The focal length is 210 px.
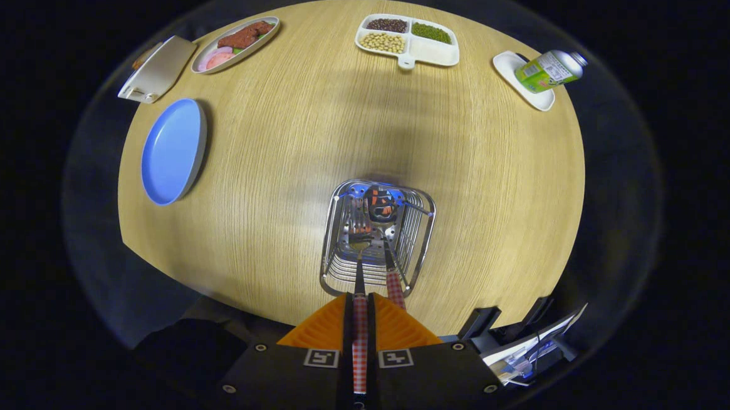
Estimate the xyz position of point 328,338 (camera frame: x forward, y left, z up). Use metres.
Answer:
(0.079, 0.018, -0.075)

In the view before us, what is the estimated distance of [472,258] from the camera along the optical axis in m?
0.250

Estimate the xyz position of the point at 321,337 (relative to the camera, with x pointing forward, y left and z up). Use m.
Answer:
(0.080, 0.021, -0.075)

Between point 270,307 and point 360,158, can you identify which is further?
point 270,307

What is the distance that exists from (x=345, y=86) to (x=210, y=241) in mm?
331

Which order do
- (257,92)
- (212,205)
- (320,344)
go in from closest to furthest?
(320,344)
(257,92)
(212,205)

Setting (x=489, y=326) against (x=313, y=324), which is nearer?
(x=313, y=324)

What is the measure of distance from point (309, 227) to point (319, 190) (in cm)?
5.5

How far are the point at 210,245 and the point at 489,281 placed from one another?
1.464 feet

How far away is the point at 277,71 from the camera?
222 millimetres

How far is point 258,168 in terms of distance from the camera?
0.244m

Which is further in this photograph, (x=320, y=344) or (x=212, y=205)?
(x=212, y=205)

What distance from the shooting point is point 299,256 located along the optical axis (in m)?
0.255

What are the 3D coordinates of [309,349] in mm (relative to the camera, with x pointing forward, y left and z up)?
(62, 23, -69)

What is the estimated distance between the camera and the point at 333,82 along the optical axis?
0.225 meters

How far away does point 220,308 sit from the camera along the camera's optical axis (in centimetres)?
26.1

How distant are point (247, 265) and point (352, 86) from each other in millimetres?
324

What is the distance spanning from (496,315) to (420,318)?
5.45 inches

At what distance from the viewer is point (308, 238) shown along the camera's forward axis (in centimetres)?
25.2

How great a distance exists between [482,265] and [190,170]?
1.466 ft

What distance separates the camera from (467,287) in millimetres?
257

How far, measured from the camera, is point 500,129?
0.224 metres

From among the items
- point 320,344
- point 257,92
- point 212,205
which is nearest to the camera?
point 320,344
